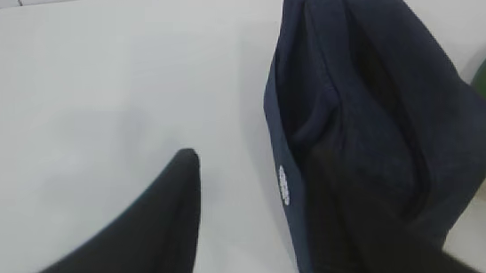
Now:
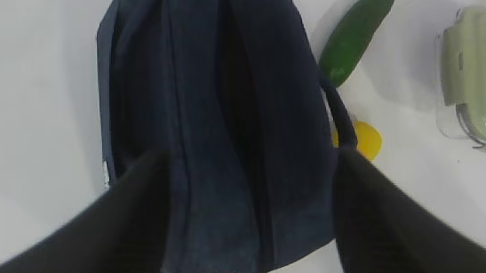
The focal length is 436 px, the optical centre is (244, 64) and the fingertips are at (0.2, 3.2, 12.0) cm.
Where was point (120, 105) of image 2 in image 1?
[286, 102]
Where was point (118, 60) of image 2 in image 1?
[281, 77]
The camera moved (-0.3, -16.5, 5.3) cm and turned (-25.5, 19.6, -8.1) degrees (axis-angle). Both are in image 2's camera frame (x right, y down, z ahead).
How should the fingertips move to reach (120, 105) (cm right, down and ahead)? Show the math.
Same point in image 1: (286, 102)
Lens distortion: small
Without the rotation = (286, 102) rotated by (25.5, -19.6, 8.1) degrees = (139, -108)
Shift in y = -108 - 105 = -213 px
Pixels from centre = -108 - 64 = -172 px
Depth = (focal length * move down - pixels from centre * move ahead) / shift = (436 * (-16.5) - (-172) * 5.3) / (-213) = (-7194 - (-911.6)) / (-213) = -6282.4 / (-213) = 29.5 cm
Right of the camera = (x - centre x) * depth / focal length = (120 - 244) * 29.5 / 436 = -8.4 cm
Down from the camera = (y - centre y) * depth / focal length = (105 - 64) * 29.5 / 436 = 2.8 cm
Offset = (right, down, depth) - fingertips = (-8.4, 2.8, 29.5) - (0.2, 3.2, 12.0) = (-8.6, -0.4, 17.5) cm
Between the fingers? no
